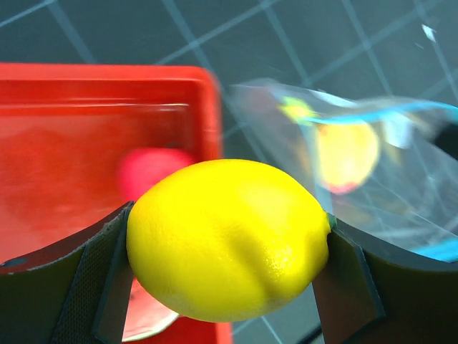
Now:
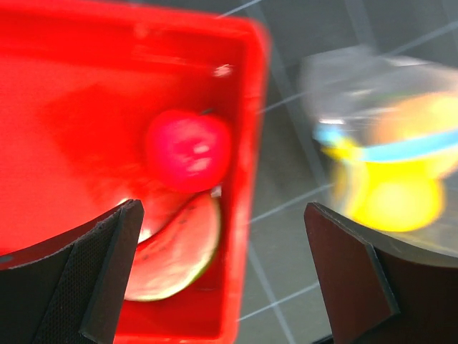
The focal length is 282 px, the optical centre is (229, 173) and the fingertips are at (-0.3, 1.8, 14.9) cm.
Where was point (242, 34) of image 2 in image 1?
[194, 80]
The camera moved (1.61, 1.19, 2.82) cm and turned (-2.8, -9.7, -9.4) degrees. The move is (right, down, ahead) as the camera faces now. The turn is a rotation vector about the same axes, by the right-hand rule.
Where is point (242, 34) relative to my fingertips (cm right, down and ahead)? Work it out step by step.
Same point in image 1: (194, 80)
Lens distortion: small
Corrected for the turn = (194, 80) rotated by (2.8, 9.7, 9.4) degrees = (259, 64)
Parallax in y = 64 − 34 = 30 px
Pixels from centre = 64 − 173 = -109 px
Depth = (focal length × move down − pixels from centre × move ahead) ÷ parallax = (282 × 1.19 − (-109) × 2.82) ÷ 30 = (335.58 − (-307.38)) ÷ 30 = 642.96 ÷ 30 = 21.4 cm
Right of the camera = (x − centre x) × depth ÷ focal length = (242 − 229) × 21.4 ÷ 282 = 1.0 cm
Down from the camera = (y − centre y) × depth ÷ focal length = (34 − 173) × 21.4 ÷ 282 = -10.5 cm
Offset = (right, down, depth) − fingertips = (1.0, -10.5, 21.4) − (-0.3, 1.8, 14.9) = (1.3, -12.3, 6.5) cm
Would the fingertips close on that exact spot? no
